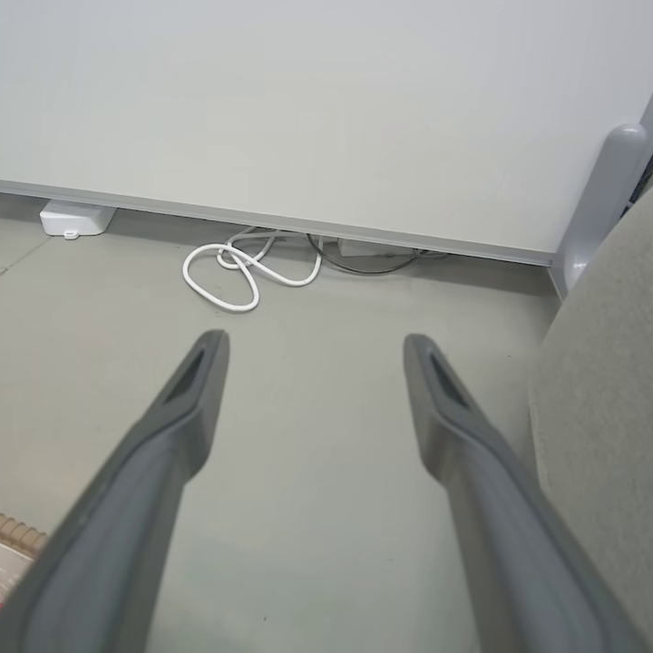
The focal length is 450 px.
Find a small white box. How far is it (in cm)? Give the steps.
Position in the image: (77, 217)
Endpoints: (40, 216), (108, 225)
Span in the image = √((108 - 40)² + (225 - 216)²) = 69 px
Physical span ≈ 9.9 cm
Distance from the camera = focal length × physical span / span in the image = 450 × 9.9 / 69 = 64.6 cm
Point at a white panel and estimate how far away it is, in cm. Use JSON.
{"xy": [287, 110], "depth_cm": 50.7}
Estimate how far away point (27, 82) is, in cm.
54.3
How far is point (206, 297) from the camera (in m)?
0.583
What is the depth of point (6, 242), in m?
0.665
